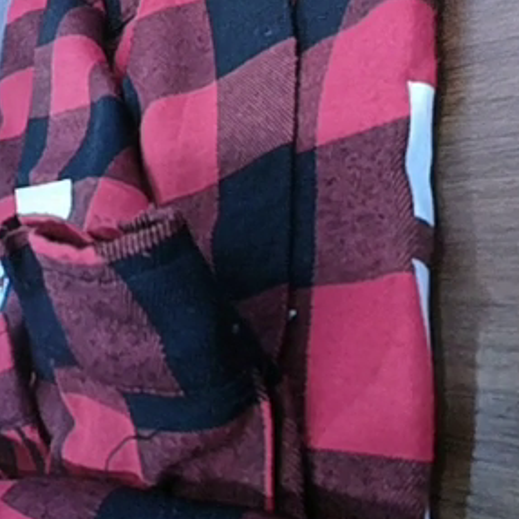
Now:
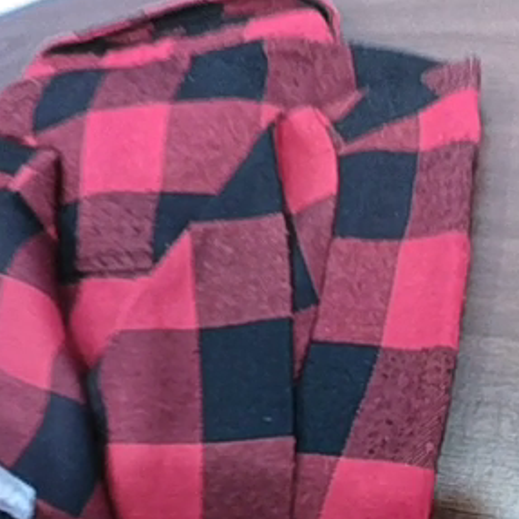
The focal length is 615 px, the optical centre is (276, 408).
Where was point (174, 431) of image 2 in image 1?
[191, 80]
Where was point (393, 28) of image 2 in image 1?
out of view
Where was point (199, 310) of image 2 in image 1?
out of view
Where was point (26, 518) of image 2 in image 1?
[67, 207]
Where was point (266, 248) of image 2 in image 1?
out of view
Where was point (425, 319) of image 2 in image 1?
out of view
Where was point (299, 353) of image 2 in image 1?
out of view
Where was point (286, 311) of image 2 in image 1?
out of view
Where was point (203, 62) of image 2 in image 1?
out of view
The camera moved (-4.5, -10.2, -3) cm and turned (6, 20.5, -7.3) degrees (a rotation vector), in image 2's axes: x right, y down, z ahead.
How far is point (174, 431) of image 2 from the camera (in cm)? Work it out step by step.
In image 1: (191, 80)
Lens distortion: too large to triangulate
Depth by eye ≈ 19.9 cm
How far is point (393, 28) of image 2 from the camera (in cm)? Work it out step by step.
In image 1: out of view, so can't triangulate
Depth by eye ≈ 23.3 cm
